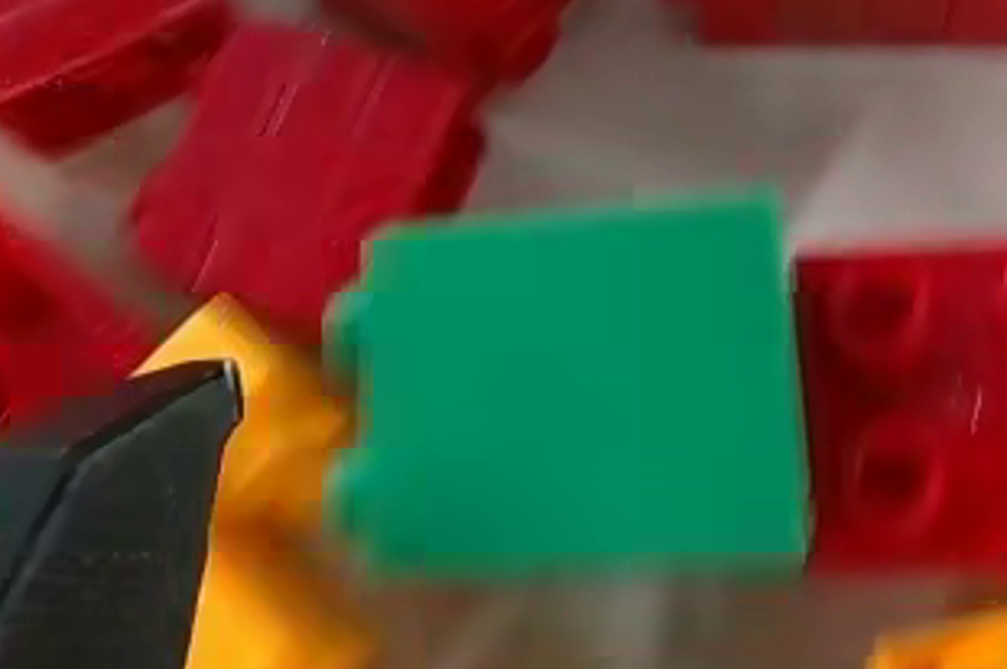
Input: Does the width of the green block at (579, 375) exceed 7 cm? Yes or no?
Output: No
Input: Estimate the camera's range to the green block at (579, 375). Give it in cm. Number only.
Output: 10.6
